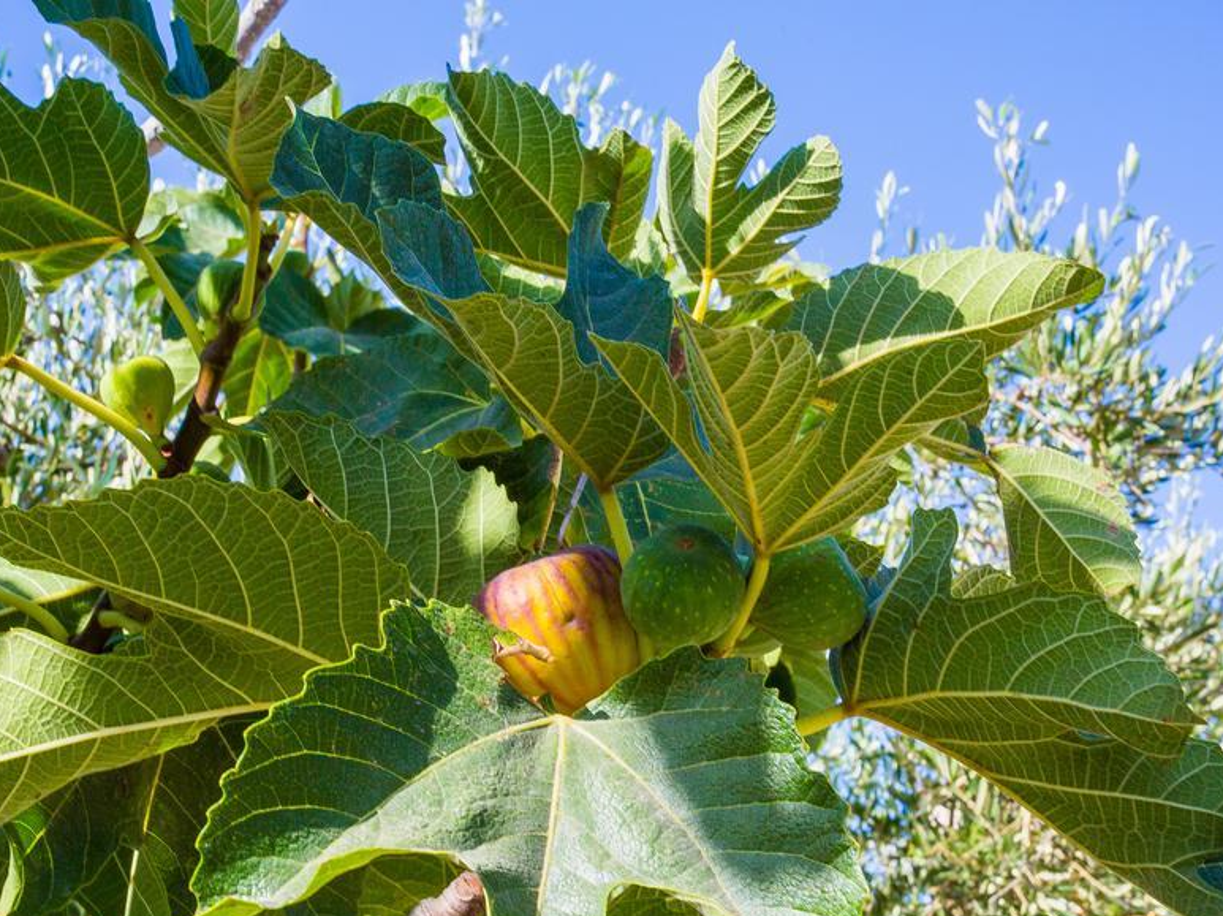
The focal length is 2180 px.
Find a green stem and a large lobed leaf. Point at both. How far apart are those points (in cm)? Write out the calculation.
Green stem: at (90, 408), depth ≈ 74.5 cm
Large lobed leaf: at (144, 687), depth ≈ 62.3 cm
Difference in the image plane ≈ 10.2 cm
Depth difference = 74.5 - 62.3 = 12.2 cm
Distance = √(difference in the image plane² + depth difference²) = √(10.2² + 12.2²) = 15.9 cm
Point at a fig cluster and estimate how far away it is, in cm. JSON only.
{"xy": [657, 608], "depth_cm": 58.4}
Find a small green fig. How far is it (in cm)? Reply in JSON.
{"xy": [681, 587], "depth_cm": 58.5}
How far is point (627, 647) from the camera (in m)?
0.608
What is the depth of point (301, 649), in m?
0.625
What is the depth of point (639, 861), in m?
0.539
